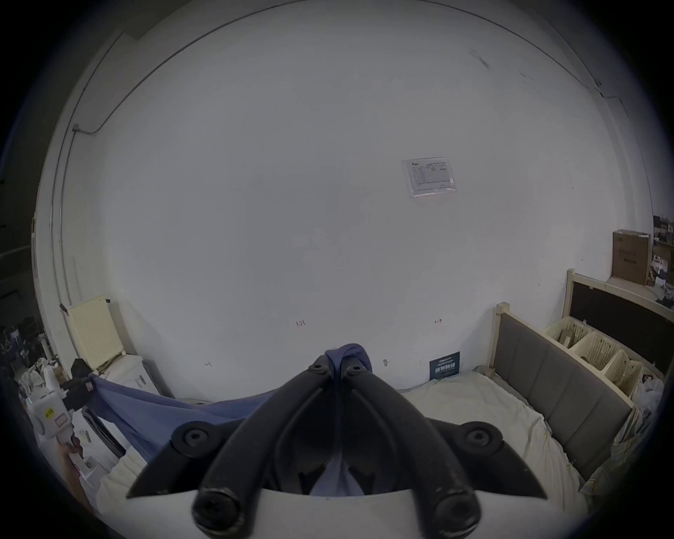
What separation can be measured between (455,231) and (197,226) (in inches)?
46.45

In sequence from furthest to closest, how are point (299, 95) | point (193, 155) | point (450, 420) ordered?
point (193, 155)
point (299, 95)
point (450, 420)

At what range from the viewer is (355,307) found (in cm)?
82.2

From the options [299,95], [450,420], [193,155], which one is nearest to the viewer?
[450,420]

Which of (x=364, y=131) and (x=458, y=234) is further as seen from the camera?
(x=458, y=234)

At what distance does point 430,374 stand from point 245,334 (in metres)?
0.950

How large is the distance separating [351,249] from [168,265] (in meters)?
0.973

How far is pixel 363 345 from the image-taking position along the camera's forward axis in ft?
2.790

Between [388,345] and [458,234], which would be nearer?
[458,234]

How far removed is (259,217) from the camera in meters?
0.775

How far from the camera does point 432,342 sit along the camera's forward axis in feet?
2.752

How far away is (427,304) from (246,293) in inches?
31.62

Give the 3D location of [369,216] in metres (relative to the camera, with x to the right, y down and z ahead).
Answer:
(0.128, -0.208, 0.759)

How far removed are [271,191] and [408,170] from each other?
56.5cm

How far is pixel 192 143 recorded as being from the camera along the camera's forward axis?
715mm

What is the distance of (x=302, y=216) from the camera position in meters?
0.768

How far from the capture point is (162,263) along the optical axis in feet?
2.727

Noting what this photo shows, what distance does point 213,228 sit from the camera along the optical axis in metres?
0.791

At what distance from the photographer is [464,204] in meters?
0.730

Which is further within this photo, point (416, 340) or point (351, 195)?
point (416, 340)

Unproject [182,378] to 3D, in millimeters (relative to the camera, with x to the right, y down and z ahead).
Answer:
(-1064, 749, 967)

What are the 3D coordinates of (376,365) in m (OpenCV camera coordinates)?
(0.187, 0.452, 0.867)

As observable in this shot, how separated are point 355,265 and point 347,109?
0.678 meters
